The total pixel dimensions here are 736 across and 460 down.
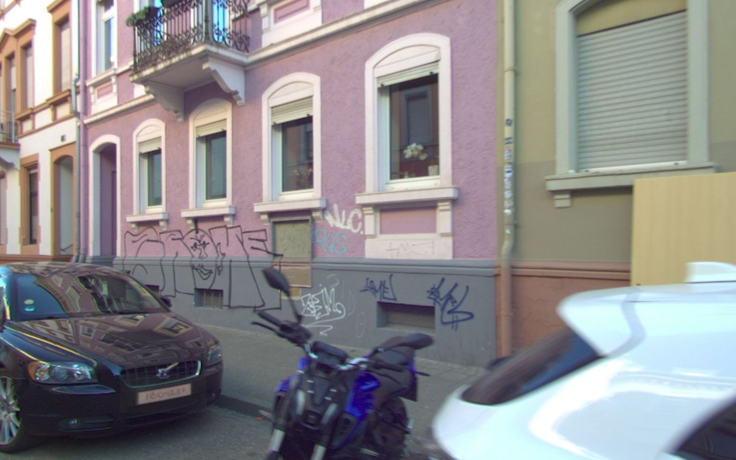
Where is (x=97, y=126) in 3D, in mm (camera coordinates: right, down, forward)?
(-6323, -2362, 12218)

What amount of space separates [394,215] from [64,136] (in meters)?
10.7

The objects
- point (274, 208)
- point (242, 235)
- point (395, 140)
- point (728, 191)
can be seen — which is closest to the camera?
point (728, 191)

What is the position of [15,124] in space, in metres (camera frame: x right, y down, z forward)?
(-10.67, -3.11, 15.70)

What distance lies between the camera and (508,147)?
19.0 ft

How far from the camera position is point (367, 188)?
23.3 ft

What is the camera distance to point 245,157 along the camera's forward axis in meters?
8.71

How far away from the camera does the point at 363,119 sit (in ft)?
23.4

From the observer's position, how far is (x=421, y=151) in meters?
7.05

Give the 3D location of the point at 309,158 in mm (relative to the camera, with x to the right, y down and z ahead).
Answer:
(-1005, -1162, 8993)

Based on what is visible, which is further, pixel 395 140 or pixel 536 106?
pixel 395 140

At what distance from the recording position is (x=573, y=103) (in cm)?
550

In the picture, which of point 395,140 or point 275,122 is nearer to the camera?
point 395,140

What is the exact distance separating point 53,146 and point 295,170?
930cm

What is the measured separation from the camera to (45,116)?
1435 centimetres

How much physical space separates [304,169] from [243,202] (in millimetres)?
1146

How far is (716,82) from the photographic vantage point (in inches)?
186

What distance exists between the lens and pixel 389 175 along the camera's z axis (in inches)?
280

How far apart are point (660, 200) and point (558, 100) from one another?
4.66 ft

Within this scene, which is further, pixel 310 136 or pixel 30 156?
pixel 30 156

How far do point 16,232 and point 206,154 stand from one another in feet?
32.1

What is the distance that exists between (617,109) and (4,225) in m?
18.6

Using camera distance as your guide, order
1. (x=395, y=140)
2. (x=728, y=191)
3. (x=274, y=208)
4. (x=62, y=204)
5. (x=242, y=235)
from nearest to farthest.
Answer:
(x=728, y=191), (x=395, y=140), (x=274, y=208), (x=242, y=235), (x=62, y=204)
